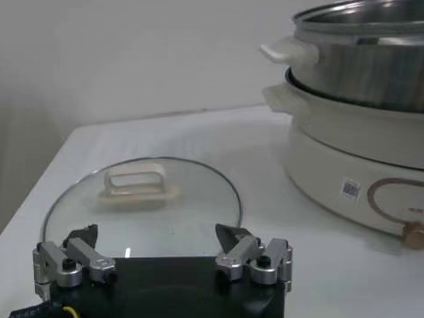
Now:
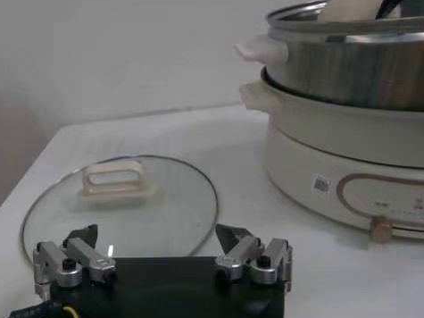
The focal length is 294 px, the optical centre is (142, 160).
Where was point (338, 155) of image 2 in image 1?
[370, 159]
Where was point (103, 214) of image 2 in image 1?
[123, 216]
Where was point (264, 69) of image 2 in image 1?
[289, 70]
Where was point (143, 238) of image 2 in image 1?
[166, 240]
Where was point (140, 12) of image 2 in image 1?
[157, 13]
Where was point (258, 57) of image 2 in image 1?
[286, 59]
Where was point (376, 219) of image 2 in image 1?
[409, 225]
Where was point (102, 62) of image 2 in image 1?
[117, 63]
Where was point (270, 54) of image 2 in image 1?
[299, 56]
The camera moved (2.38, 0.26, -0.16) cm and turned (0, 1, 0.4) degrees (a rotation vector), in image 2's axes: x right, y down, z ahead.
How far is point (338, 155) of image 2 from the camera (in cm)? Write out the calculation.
Same point in image 1: (370, 159)
Lens distortion: small
Without the rotation = (370, 159) rotated by (0, -1, -0.4) degrees = (362, 157)
Shift in x = 362 - 338 = 24 px
Pixels from centre = 362 - 142 = 220 px
Depth = (focal length · move right - pixels from centre · move ahead) / shift = (294 · 2.38 - 220 · (-0.16)) / 24 = (699.72 - (-35.2)) / 24 = 734.92 / 24 = 30.6 cm
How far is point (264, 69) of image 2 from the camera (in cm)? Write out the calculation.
Same point in image 1: (289, 70)
Lens distortion: small
Without the rotation = (289, 70) rotated by (0, -1, -0.4) degrees = (282, 70)
Shift in x = 282 - 264 = 18 px
Pixels from centre = 282 - 142 = 140 px
Depth = (focal length · move right - pixels from centre · move ahead) / shift = (294 · 2.38 - 140 · (-0.16)) / 18 = (699.72 - (-22.4)) / 18 = 722.12 / 18 = 40.1 cm
